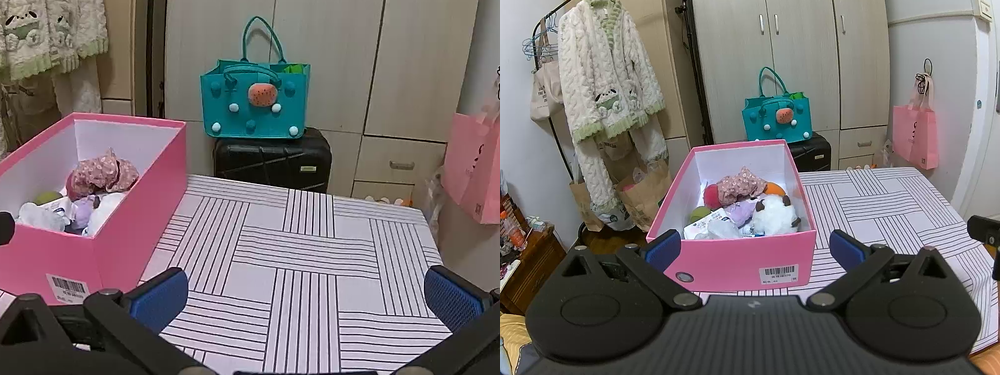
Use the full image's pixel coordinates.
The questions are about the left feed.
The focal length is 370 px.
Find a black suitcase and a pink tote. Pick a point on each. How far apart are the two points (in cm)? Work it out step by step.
Black suitcase: at (273, 158), depth ~ 107.6 cm
Pink tote: at (477, 165), depth ~ 99.3 cm
Difference in the image plane ~ 59.5 cm
Depth difference = 107.6 - 99.3 = 8.3 cm
Straight-line distance = sqrt(difference in the image plane**2 + depth difference**2) = sqrt(59.5**2 + 8.3**2) = 60.1 cm
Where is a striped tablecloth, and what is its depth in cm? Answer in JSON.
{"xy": [311, 289], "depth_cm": 40.9}
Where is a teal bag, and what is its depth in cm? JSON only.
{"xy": [255, 99], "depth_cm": 98.7}
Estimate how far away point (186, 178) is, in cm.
54.8
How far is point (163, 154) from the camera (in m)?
0.42
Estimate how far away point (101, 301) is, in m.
0.08
